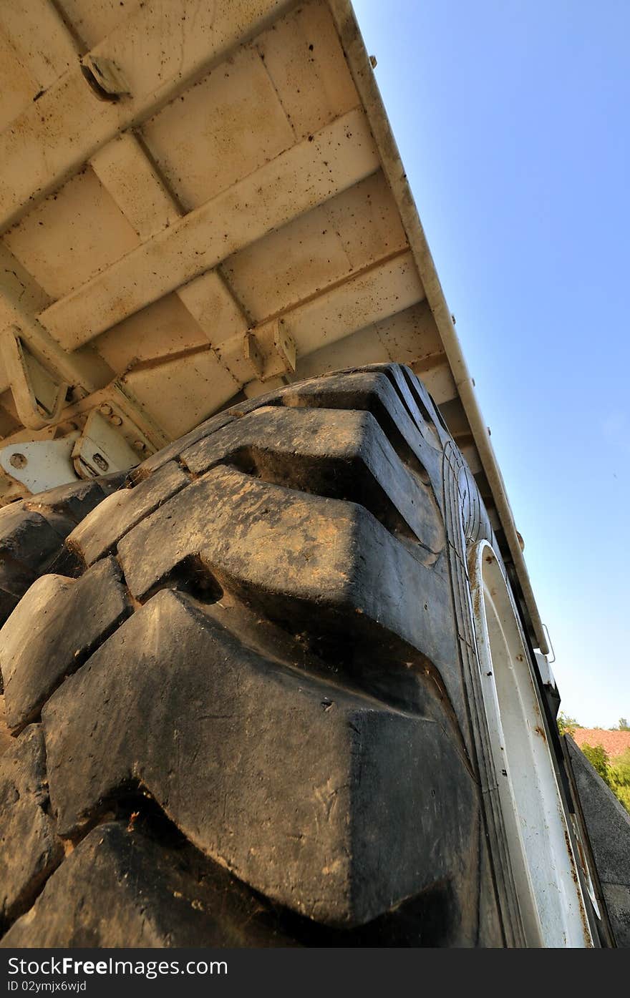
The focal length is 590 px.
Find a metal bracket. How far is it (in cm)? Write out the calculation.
Pixel: (102, 448)
Edges: (83, 430), (125, 470)
Apparent span = sqrt((125 - 83)^2 + (470 - 430)^2) = 58 px
Real span ≈ 17.0 cm
Depth = focal length * real span / apparent span = 590 * 17.0 / 58 = 172.9 cm
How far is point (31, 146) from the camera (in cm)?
138.9
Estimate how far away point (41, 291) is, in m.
1.64
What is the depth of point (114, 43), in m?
1.27
